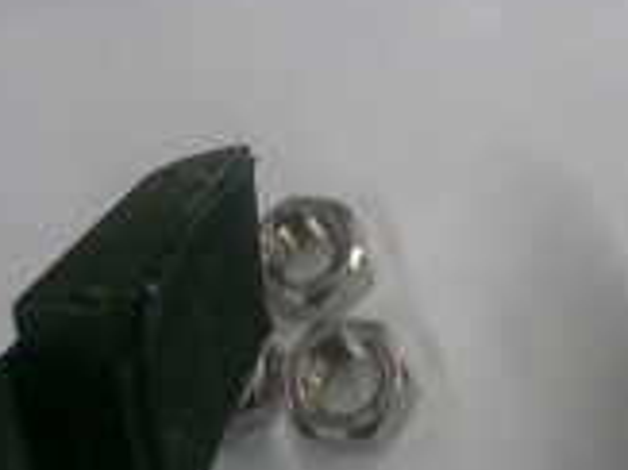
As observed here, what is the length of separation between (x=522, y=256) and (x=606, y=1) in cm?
6.3

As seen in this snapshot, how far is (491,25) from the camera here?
0.181 meters

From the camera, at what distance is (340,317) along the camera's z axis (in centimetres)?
16.4

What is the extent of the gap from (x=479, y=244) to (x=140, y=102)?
8.4 centimetres

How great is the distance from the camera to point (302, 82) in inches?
7.40

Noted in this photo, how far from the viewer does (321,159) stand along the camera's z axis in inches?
7.04

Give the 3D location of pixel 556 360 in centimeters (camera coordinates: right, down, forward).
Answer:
(4.4, 2.3, 14.9)

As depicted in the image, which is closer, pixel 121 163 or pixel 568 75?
pixel 568 75

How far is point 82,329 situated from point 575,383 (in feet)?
0.328

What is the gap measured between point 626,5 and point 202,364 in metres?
0.134

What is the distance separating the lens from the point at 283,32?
0.639 ft

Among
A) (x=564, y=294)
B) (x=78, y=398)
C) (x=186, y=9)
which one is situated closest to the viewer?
(x=78, y=398)

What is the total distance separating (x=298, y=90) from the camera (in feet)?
0.615

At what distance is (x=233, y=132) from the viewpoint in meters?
0.187

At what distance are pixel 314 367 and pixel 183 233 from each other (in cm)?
7.7

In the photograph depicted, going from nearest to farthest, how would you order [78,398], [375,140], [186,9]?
[78,398] < [375,140] < [186,9]

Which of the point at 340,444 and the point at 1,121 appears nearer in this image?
the point at 340,444

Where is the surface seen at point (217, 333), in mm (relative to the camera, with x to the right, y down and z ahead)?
(-9, 10, 90)

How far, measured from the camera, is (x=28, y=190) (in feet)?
0.640

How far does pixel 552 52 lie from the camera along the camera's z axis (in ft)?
0.573

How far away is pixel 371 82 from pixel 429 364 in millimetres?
64

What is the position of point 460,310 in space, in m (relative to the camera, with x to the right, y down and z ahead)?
(0.028, 0.014, 0.158)

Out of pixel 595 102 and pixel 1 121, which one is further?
pixel 1 121
